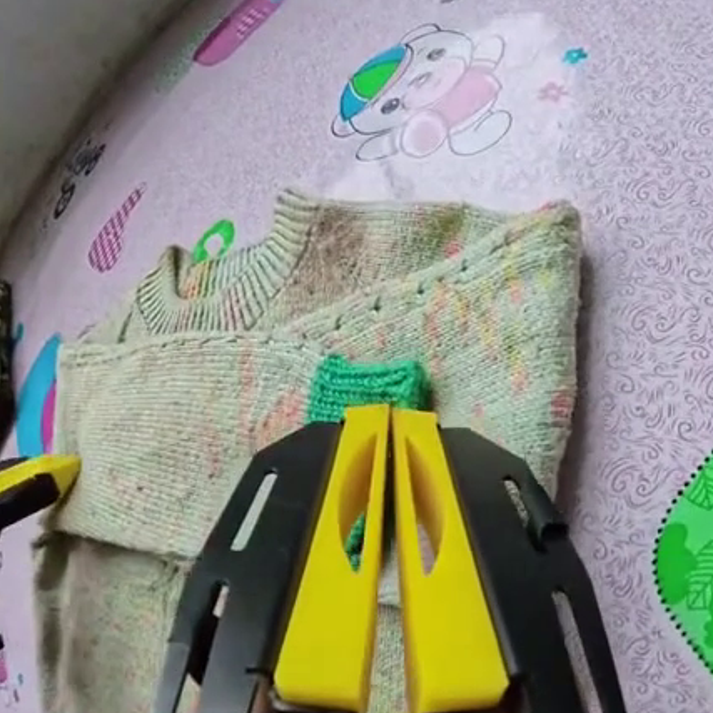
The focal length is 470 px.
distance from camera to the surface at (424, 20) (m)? 0.370 m
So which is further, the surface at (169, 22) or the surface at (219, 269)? The surface at (169, 22)
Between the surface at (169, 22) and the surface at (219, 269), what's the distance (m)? 0.795 m
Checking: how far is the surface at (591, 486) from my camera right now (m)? 0.194 m
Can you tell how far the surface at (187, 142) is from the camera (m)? 0.524 m
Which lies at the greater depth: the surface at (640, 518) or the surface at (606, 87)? The surface at (606, 87)
